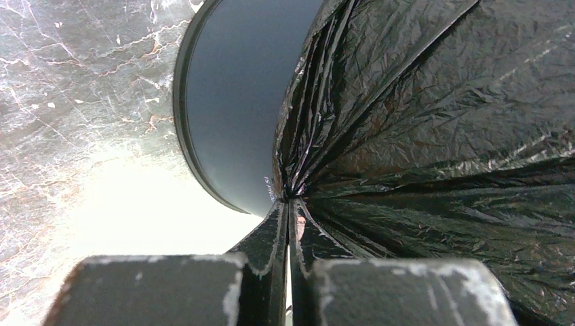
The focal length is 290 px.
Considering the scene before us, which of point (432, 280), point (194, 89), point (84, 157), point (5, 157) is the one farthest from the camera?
point (194, 89)

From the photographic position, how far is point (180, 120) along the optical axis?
22.0 cm

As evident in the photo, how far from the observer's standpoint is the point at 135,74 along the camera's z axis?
0.20 meters

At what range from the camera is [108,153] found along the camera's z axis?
0.20 meters

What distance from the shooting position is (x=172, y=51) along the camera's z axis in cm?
21.1

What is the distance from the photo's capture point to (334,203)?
12.8 cm

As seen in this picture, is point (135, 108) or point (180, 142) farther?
point (180, 142)

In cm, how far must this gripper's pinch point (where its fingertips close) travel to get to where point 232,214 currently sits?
14.9

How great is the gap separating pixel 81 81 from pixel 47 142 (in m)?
0.04

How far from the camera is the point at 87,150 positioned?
185mm

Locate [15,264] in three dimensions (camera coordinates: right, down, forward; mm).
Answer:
(-163, 59, 171)

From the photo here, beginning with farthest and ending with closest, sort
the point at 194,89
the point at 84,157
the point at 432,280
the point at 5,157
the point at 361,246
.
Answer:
the point at 194,89
the point at 84,157
the point at 5,157
the point at 361,246
the point at 432,280

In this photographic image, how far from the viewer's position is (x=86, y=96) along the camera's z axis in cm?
17.9

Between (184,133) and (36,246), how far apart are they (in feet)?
0.37

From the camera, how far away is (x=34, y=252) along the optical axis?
0.578 feet

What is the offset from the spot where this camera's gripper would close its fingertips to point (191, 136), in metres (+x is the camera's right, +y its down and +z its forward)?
(-0.075, -0.039, 0.074)

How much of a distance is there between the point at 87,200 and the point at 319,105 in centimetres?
16.7

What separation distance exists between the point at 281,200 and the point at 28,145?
150 mm

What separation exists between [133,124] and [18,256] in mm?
102

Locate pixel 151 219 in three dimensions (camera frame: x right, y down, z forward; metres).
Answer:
(-0.109, 0.043, 0.226)

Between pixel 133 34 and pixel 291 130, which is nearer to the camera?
pixel 291 130

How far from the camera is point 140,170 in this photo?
212mm

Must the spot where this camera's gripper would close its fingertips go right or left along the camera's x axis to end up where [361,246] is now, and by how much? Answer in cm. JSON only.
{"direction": "right", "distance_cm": 3.0}

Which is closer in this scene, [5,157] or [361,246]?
[361,246]

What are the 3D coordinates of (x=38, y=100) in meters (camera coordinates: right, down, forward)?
(-0.143, -0.036, 0.163)

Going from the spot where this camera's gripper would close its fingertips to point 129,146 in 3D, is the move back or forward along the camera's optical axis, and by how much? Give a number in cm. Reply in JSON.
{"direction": "forward", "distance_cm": 5.4}

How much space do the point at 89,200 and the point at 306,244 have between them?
0.17 m
